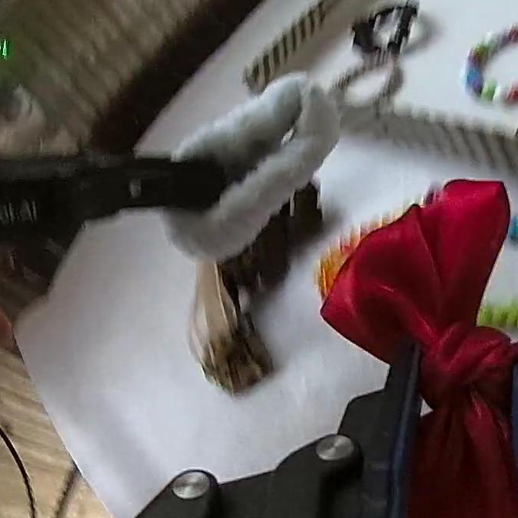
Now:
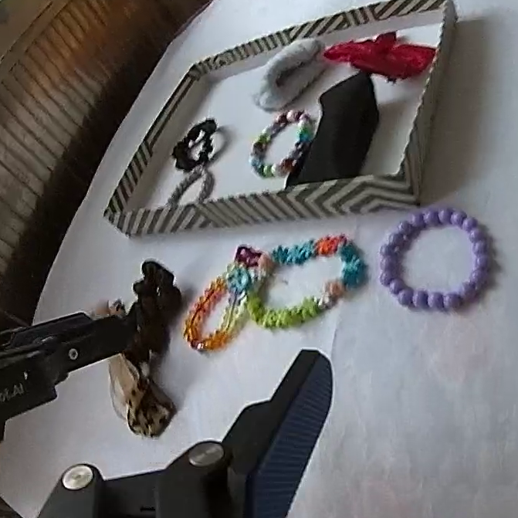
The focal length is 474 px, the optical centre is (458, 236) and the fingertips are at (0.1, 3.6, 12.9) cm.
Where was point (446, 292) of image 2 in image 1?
out of view
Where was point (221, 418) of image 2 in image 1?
[338, 407]
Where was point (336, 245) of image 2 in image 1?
out of view
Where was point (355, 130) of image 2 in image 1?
out of view
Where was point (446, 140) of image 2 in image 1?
out of view
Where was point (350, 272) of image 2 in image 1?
out of view
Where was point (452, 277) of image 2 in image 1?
out of view
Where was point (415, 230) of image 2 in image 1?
out of view
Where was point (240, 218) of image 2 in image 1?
[436, 144]
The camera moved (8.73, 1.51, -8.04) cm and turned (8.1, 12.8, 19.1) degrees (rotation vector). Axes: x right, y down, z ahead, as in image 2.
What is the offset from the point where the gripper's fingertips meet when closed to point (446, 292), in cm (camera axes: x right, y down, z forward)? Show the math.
Match in image 1: out of view, so can't triangulate
Depth ≈ 25.5 cm
Right of the camera = (x - centre x) * depth / focal length = (446 - 458) * 25.5 / 474 = -0.6 cm
Down from the camera = (y - centre y) * depth / focal length = (292 - 236) * 25.5 / 474 = 3.0 cm
Offset = (right, down, depth) - fingertips = (-0.6, 3.0, 25.5) - (0.1, 3.6, 12.9) = (-0.7, -0.6, 12.6) cm
Between the fingers? no
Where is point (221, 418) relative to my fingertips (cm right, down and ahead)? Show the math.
Match in image 1: (338, 407)
Lens distortion: too large to triangulate
Depth ≈ 25.6 cm
Right of the camera ≈ -14.9 cm
Down from the camera ≈ 11.5 cm
Offset = (right, down, depth) - fingertips = (-14.9, 11.5, 25.6) - (0.1, 3.6, 12.9) = (-15.0, 7.9, 12.7) cm
Between the fingers? no
